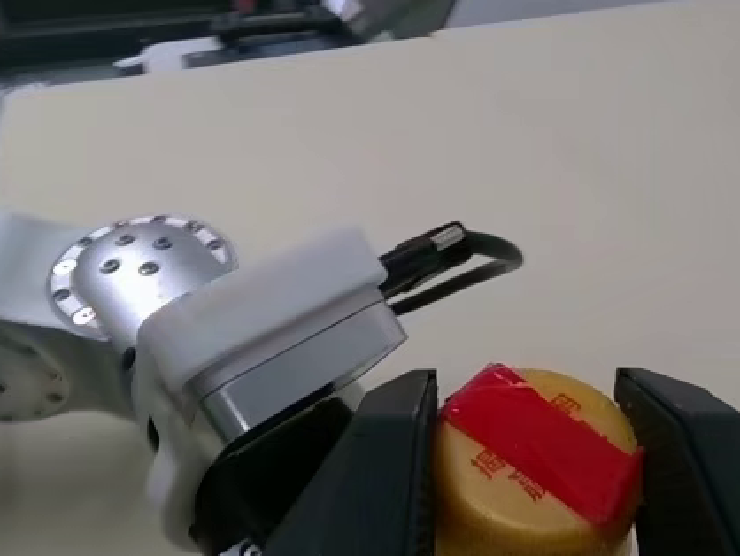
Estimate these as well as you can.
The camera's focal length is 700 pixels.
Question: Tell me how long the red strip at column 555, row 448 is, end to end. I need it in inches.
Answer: 1.0 inches

